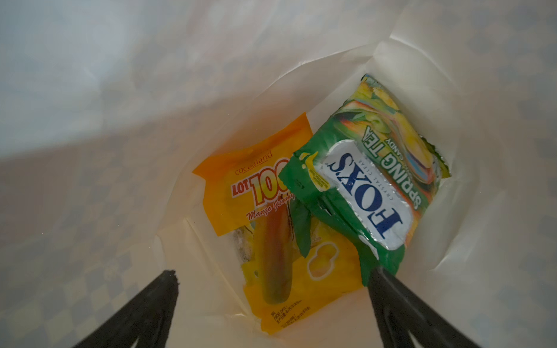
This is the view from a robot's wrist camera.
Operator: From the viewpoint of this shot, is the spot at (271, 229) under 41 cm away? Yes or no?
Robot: yes
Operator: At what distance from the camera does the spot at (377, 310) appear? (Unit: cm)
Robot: 9.4 cm
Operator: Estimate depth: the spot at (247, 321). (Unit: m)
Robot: 0.231 m
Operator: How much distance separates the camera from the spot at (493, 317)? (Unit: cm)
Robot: 12.6 cm
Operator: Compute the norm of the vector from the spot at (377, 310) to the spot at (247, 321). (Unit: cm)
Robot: 18.7 cm
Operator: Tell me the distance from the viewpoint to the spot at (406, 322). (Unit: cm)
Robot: 7.4 cm
